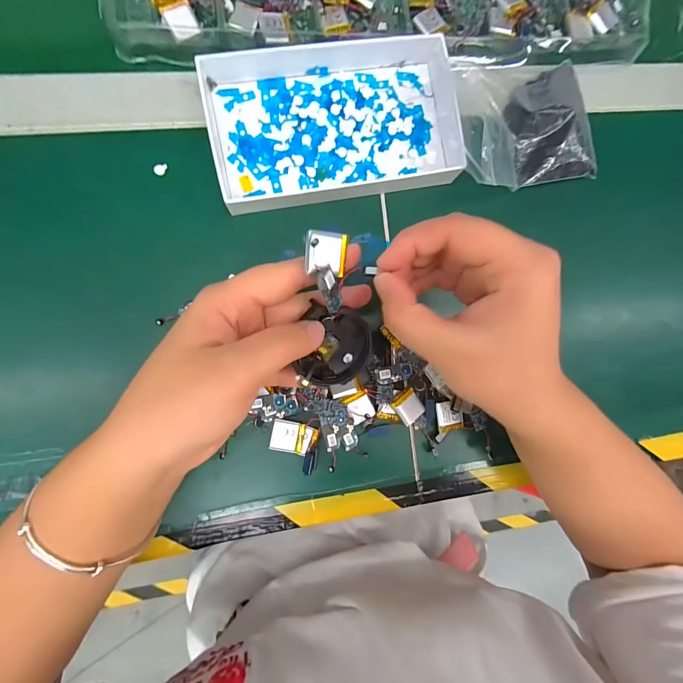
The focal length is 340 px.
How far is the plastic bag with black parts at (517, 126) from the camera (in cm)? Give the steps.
Endpoints: (462, 126), (590, 126)
True span ≈ 9.8 cm
Span in pixels = 590 - 462 = 128 px
Distance from the camera = focal length · true span / span in pixels = 340 · 9.8 / 128 = 26.0 cm
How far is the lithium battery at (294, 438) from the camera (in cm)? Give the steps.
Endpoints: (271, 433), (316, 442)
True span ≈ 3.3 cm
Span in pixels = √((316 - 271)² + (442 - 433)²) = 46 px
Distance from the camera = focal length · true span / span in pixels = 340 · 3.3 / 46 = 24.4 cm
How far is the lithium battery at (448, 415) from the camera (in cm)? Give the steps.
Endpoints: (446, 401), (446, 433)
True span ≈ 2.4 cm
Span in pixels = 433 - 401 = 32 px
Distance from the camera = focal length · true span / span in pixels = 340 · 2.4 / 32 = 25.5 cm
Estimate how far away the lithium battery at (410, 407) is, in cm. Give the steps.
Endpoints: (399, 394), (417, 420)
True span ≈ 2.4 cm
Span in pixels = √((417 - 399)² + (420 - 394)²) = 32 px
Distance from the camera = focal length · true span / span in pixels = 340 · 2.4 / 32 = 25.5 cm
